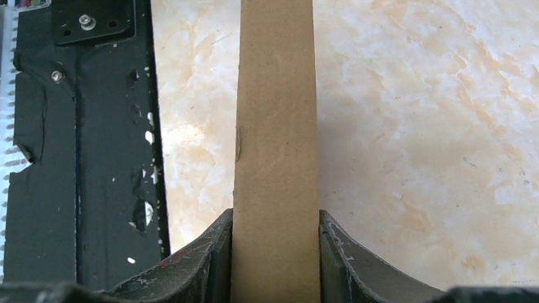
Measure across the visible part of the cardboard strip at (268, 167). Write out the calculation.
True span ≈ 3.0 cm
Opposite edges: (236, 168), (318, 166)
Span in pixels = √((318 - 236)² + (168 - 166)²) = 82 px
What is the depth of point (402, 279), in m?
0.080
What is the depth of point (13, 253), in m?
0.251
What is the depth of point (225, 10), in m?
0.311
